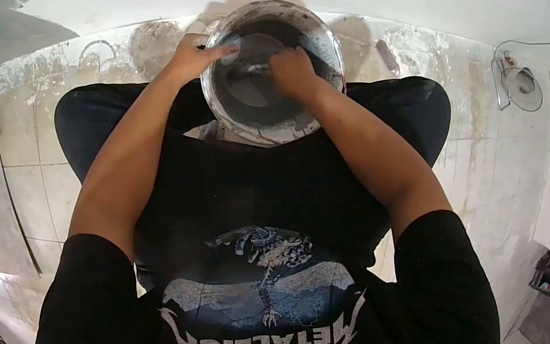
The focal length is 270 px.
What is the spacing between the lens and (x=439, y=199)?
1.073 feet

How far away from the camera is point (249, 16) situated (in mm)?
465

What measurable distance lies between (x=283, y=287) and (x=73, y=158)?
421 mm

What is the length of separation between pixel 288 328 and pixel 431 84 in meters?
0.459

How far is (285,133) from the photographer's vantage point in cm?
54.9

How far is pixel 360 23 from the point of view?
913mm

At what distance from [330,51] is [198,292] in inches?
19.50

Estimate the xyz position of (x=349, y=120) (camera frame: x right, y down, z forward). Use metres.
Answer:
(0.115, -0.076, 0.392)

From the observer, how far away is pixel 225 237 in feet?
1.189

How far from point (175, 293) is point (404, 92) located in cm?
46.7

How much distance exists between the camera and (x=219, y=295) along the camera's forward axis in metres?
0.271

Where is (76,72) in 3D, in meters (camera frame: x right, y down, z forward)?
(-0.799, -0.396, 0.806)

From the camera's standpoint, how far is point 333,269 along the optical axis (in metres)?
0.279

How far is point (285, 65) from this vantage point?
0.468 meters

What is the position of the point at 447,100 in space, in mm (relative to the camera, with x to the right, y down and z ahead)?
(346, -131, 435)

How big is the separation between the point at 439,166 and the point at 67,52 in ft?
5.762

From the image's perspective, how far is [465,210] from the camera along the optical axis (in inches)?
47.02

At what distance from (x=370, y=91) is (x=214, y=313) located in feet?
1.481
